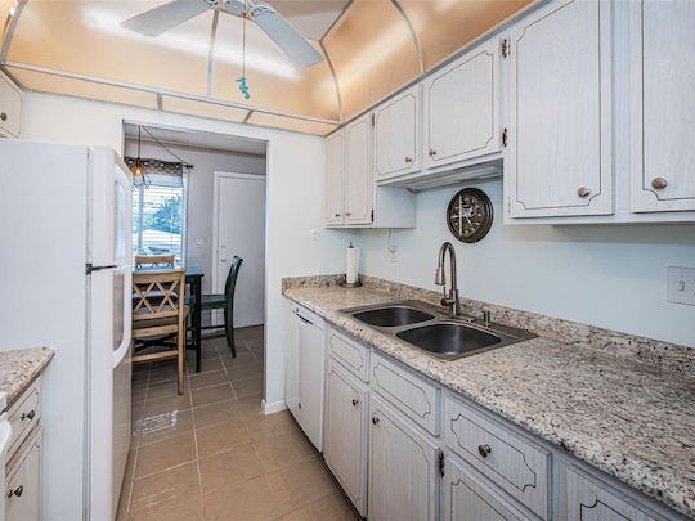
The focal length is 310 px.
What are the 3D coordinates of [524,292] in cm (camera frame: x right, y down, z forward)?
(83, 15, 143)

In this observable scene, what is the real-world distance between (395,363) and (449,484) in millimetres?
419

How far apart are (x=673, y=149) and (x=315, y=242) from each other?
218 cm

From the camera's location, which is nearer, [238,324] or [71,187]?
[71,187]

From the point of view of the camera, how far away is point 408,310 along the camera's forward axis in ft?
6.23

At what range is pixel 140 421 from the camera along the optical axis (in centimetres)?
236

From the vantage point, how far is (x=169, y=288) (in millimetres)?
2806

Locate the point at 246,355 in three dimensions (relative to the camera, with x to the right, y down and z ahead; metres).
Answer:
(-1.12, 1.07, 3.59)

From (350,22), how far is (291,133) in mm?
888

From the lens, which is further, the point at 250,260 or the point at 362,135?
the point at 250,260

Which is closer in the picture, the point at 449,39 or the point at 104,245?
the point at 104,245

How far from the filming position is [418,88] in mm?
1626

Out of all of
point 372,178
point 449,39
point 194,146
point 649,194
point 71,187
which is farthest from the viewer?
point 194,146

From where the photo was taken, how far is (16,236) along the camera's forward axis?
1.21 meters

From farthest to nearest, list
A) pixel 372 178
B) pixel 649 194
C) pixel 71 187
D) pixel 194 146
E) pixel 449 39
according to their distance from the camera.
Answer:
1. pixel 194 146
2. pixel 372 178
3. pixel 449 39
4. pixel 71 187
5. pixel 649 194

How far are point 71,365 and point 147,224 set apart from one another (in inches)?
128

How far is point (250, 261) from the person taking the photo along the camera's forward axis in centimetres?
458

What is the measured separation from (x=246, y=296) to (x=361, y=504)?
351 cm

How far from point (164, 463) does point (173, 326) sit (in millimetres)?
1203

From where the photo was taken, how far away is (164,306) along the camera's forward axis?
2.87m

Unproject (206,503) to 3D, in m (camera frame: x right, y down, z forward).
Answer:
(-0.71, 1.23, 1.63)

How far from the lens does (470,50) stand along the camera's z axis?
1.34m

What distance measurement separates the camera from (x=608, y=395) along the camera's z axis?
826mm
